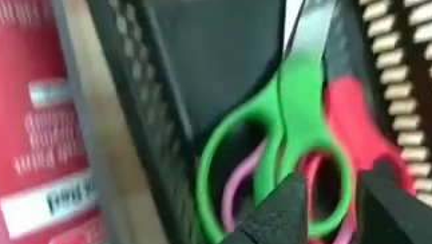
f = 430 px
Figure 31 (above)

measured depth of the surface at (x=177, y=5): 16.1 centimetres
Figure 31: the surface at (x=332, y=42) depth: 17.0 centimetres
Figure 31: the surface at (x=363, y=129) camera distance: 16.0 centimetres
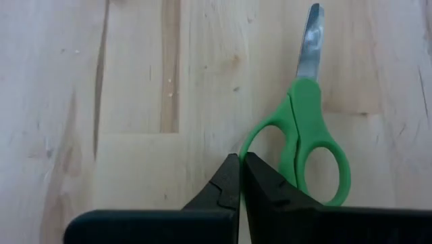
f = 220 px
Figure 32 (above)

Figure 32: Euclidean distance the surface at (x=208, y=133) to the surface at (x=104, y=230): 9.1 centimetres
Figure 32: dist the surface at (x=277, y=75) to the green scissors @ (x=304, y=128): 4.3 centimetres
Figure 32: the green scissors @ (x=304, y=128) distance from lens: 11.0 centimetres
